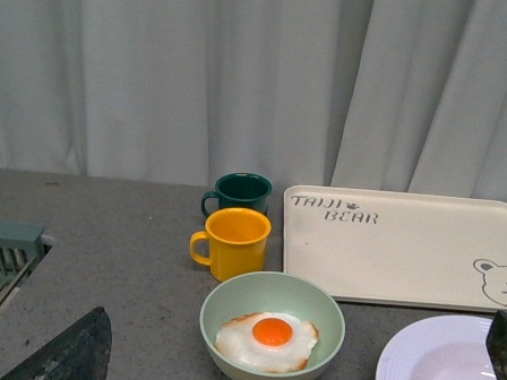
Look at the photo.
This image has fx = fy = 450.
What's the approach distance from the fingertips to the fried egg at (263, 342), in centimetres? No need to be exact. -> 25 centimetres ahead.
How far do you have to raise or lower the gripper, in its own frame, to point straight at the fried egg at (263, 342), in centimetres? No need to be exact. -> You'd move 23 centimetres down.
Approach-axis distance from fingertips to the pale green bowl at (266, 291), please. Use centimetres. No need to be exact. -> Around 31 centimetres to go.
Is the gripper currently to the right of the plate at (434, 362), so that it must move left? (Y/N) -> N.
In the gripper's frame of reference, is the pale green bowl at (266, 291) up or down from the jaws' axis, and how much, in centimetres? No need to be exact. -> The gripper should go 22 centimetres down.
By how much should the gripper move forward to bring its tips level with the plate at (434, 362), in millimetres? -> 240 millimetres ahead.
